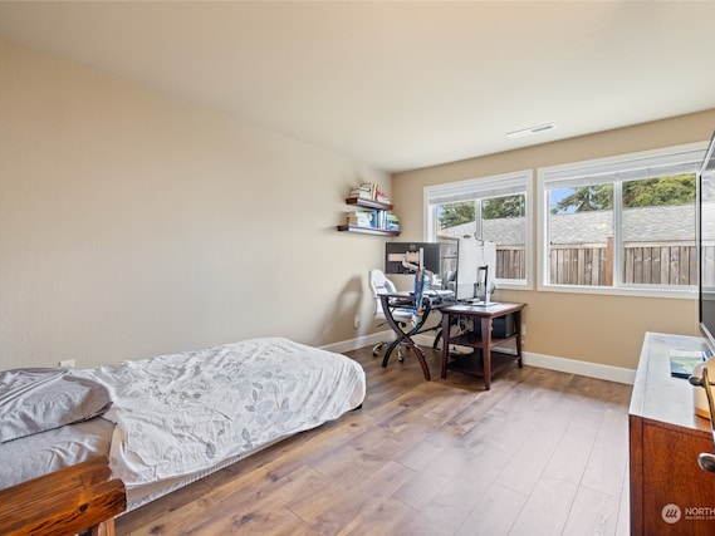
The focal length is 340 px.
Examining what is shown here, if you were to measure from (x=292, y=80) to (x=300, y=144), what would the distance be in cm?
119

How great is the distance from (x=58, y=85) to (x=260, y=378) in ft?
7.29

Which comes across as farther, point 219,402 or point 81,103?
point 81,103

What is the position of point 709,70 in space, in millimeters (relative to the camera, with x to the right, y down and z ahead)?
(2248, -1262, 2224)

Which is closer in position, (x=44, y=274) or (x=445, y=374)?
(x=44, y=274)

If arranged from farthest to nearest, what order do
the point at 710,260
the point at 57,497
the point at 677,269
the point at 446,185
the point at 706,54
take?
the point at 446,185, the point at 677,269, the point at 706,54, the point at 710,260, the point at 57,497

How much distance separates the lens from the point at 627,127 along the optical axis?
312cm

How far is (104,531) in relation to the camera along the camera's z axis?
875mm

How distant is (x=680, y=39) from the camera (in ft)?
6.29

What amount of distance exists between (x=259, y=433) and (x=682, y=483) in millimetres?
1759

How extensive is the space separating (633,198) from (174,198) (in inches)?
158

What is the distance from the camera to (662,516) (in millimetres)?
1013

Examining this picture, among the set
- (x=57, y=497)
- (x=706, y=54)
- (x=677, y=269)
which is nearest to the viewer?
(x=57, y=497)

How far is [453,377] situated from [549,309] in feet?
4.15

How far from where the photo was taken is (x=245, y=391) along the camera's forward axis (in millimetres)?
1922

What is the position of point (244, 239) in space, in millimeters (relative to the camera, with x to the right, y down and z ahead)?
(-1030, -263, 3104)

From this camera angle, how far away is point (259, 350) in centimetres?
254

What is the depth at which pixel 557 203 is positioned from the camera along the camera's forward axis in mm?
3587

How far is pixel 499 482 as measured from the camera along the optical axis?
1.73 metres

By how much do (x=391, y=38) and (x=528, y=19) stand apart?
70 cm

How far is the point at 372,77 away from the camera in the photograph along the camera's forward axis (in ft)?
7.58

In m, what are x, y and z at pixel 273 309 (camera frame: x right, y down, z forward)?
(-0.82, 0.40, 3.33)
